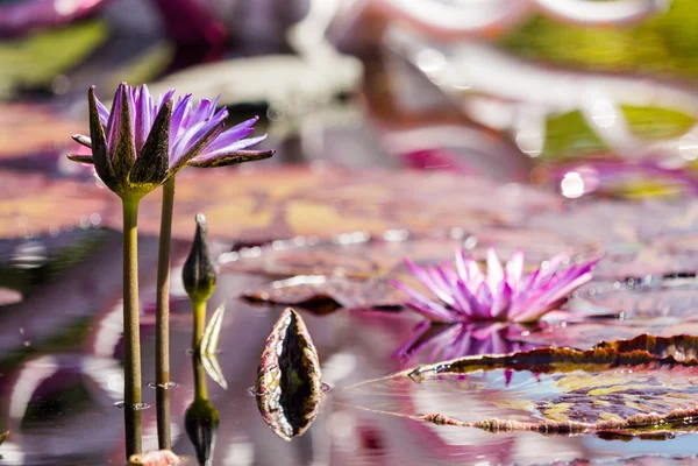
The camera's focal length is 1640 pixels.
Question: Along whichever side is longest, how long is the purple water lily flower at 494,288, in m? Return JSON.
Answer: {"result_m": 0.125}

Question: How far is the purple water lily flower at 494,288 from me, looking through this camera, in m? Return JSON.
Answer: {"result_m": 1.053}

